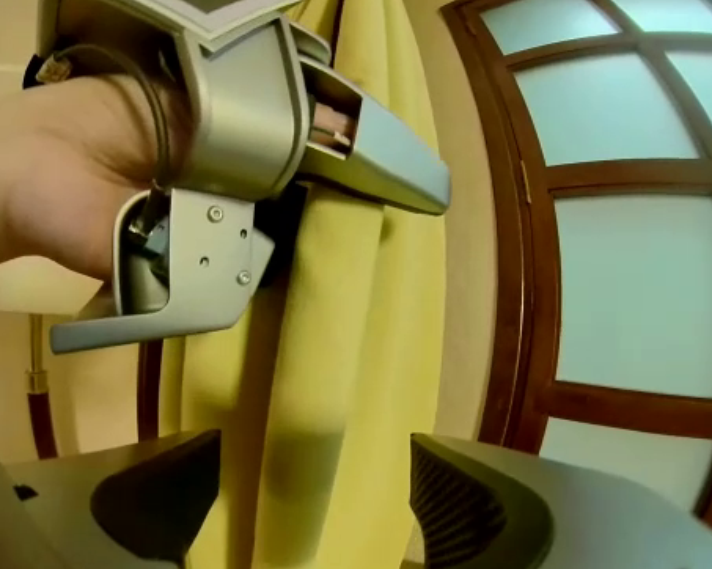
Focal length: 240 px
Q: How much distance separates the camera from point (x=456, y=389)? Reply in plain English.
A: Depth: 27.5 cm.
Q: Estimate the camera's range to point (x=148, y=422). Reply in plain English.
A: Close to 24.9 cm.
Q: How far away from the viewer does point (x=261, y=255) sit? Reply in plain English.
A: About 8.4 cm from the camera.
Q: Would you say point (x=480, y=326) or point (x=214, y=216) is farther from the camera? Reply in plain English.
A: My answer is point (x=480, y=326).
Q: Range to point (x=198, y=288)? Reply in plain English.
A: Approximately 6.4 cm.
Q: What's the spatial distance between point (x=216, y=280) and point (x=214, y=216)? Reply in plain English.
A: Approximately 2.1 cm.
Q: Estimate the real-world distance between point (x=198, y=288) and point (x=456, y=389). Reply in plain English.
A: Best guess: 30.4 cm.
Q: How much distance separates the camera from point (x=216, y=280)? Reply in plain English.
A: The depth is 6.8 cm.
